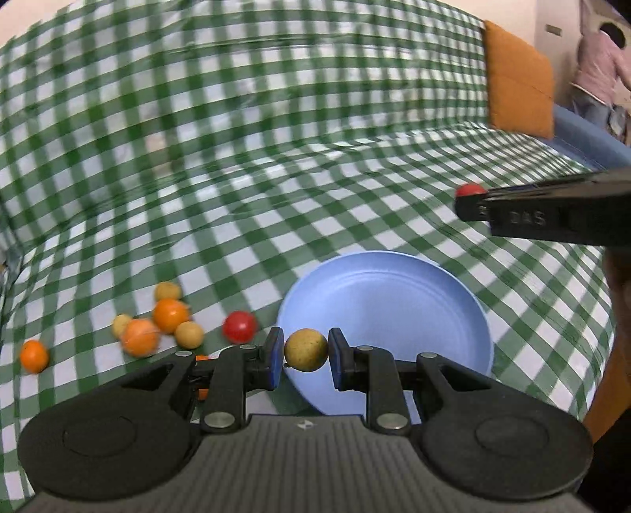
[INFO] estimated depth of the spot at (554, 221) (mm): 86
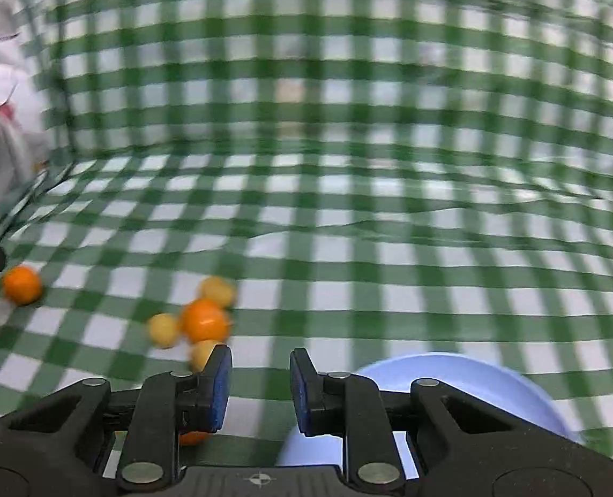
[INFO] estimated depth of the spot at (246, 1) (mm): 436
